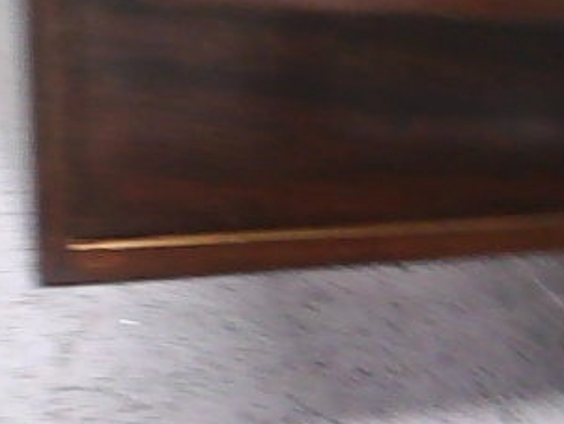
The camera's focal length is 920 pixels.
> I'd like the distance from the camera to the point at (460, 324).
30.0 centimeters
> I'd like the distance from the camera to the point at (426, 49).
29.5 centimeters
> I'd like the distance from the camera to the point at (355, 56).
28.9 centimeters
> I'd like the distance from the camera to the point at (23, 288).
29.5 centimeters
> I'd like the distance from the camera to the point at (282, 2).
16.2 centimeters
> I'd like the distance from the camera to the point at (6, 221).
33.2 centimeters
